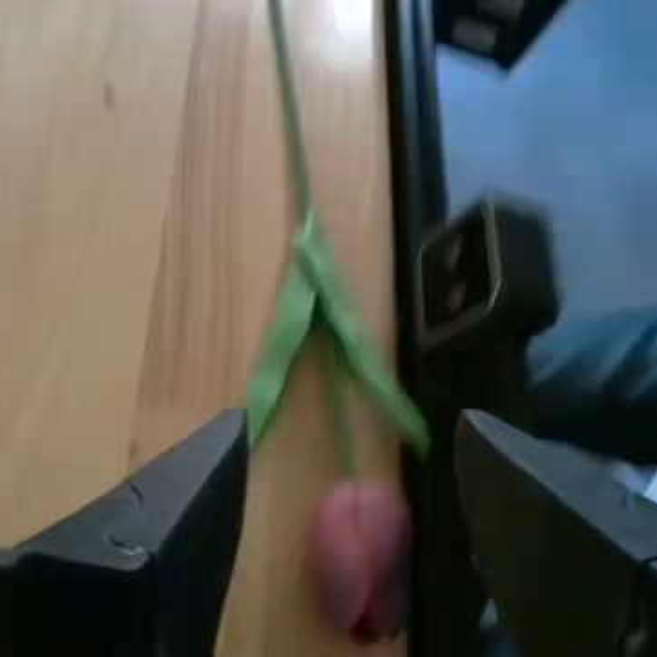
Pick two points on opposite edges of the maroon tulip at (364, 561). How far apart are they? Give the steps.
Actual size ≈ 3.0 cm
Edge pixels: (309, 557), (405, 565)
Apparent size = √((405 − 309)² + (565 − 557)²) = 96 px
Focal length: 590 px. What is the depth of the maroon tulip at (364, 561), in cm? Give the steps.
Distance = focal length × actual size ÷ apparent size = 590 × 3.0 ÷ 96 = 18.4 cm
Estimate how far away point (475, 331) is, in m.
0.196
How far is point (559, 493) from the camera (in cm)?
7.1
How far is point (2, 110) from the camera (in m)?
0.217
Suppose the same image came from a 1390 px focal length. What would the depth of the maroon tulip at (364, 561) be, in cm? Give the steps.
Distance = focal length × actual size ÷ apparent size = 1390 × 3.0 ÷ 96 = 43.4 cm
